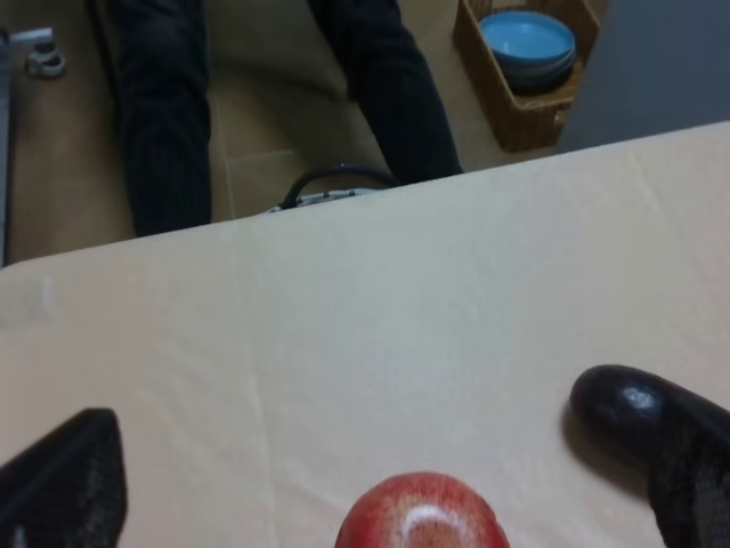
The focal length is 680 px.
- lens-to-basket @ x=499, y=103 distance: 1283 mm
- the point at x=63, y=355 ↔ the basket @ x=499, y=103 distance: 1068 mm
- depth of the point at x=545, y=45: 1376 mm
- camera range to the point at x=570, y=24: 1445 mm
